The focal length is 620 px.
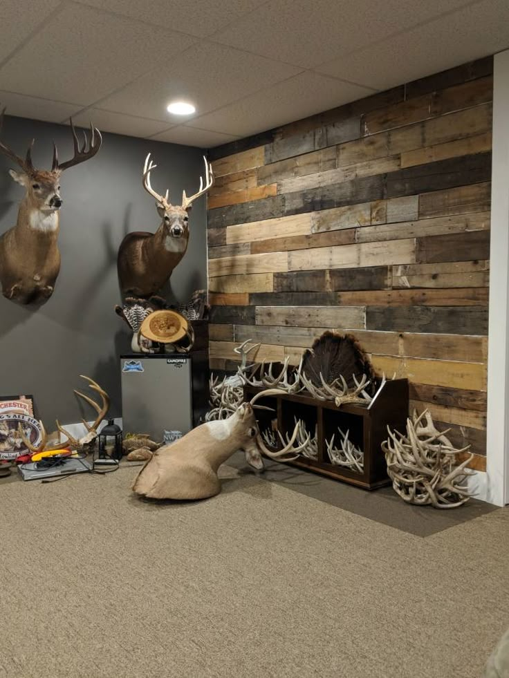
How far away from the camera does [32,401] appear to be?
4.71 m

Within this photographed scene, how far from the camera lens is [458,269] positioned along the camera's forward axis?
366 centimetres

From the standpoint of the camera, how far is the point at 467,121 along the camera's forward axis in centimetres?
361

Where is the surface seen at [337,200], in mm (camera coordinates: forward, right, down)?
(4438, 592, -987)

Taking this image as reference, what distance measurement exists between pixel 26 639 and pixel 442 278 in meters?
2.86

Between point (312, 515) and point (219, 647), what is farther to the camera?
point (312, 515)

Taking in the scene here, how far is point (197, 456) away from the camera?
369 cm

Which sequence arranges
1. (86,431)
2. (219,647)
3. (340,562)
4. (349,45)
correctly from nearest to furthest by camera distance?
(219,647)
(340,562)
(349,45)
(86,431)

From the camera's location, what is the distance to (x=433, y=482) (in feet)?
11.2

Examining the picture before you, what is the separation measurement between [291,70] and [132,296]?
2.30 metres

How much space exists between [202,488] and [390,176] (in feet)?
7.57

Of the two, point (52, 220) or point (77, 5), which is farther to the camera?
point (52, 220)

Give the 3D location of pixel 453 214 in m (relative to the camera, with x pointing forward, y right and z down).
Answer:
(3.68, 1.17, -0.73)

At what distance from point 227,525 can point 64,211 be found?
286cm

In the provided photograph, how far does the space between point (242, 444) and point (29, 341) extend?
6.33 ft

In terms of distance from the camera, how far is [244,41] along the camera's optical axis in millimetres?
3252

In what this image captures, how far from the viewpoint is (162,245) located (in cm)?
487

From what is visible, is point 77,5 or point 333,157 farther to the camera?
point 333,157

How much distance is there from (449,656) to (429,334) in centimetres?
210

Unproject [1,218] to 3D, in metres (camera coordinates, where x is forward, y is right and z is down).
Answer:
(4.54, -1.84, -0.87)

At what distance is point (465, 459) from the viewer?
369 cm

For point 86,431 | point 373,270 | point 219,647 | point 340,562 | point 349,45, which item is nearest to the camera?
point 219,647

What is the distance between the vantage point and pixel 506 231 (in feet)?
11.2
